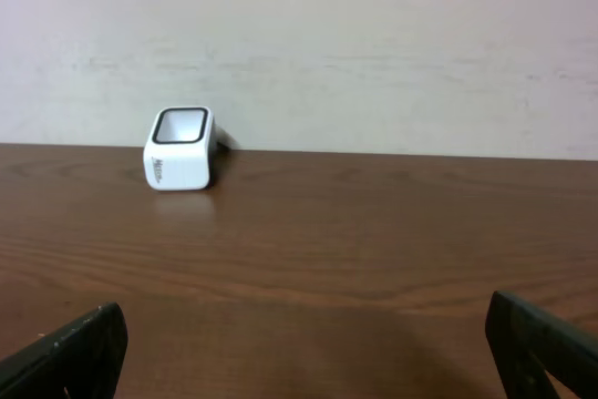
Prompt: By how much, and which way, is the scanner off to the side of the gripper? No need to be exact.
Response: 6 in left

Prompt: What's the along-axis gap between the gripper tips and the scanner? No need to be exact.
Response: around 15 in

